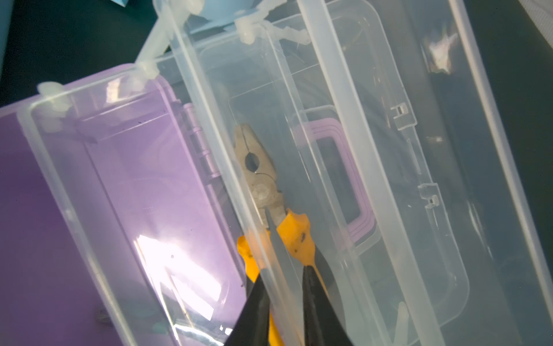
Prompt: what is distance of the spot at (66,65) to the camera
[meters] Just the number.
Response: 0.191

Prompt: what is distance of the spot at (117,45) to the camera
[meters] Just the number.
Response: 0.196

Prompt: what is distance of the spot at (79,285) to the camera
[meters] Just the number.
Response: 0.190

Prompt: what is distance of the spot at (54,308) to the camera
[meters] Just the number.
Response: 0.189

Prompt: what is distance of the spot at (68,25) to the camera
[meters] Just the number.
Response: 0.192

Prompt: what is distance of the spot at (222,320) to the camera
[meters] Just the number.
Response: 0.207

